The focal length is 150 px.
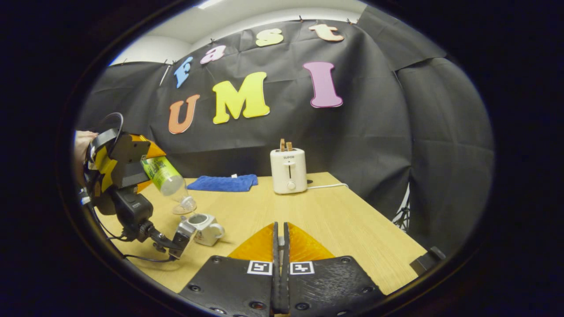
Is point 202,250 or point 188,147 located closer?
point 202,250

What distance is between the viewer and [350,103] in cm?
58.8

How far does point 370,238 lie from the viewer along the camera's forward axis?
0.203m

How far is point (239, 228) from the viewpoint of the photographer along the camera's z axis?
307 mm

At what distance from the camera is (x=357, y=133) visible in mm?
634

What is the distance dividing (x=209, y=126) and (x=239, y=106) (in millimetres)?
245

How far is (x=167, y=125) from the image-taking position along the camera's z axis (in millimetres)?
897

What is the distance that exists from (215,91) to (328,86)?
2.288 feet

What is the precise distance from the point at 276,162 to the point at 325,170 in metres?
0.379

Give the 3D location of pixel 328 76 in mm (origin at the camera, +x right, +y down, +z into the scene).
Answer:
(243, -548, 555)

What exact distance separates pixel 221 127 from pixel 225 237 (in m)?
0.750

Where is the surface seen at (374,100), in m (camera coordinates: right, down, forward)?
(0.481, -0.416, 0.534)

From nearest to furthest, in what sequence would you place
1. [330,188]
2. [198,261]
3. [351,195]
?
1. [198,261]
2. [351,195]
3. [330,188]

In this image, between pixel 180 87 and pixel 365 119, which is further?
pixel 180 87

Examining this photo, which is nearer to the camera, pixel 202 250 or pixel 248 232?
pixel 202 250

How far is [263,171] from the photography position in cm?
82.1

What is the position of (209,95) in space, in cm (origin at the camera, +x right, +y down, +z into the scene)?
(-47.1, -59.0, 76.6)

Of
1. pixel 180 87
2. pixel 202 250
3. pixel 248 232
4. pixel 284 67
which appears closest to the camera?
pixel 202 250

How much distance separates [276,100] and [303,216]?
65.4 cm

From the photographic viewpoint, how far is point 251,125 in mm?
752

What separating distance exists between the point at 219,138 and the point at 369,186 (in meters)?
0.920

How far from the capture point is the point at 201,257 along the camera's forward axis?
0.187 metres

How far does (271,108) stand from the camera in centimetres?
70.2
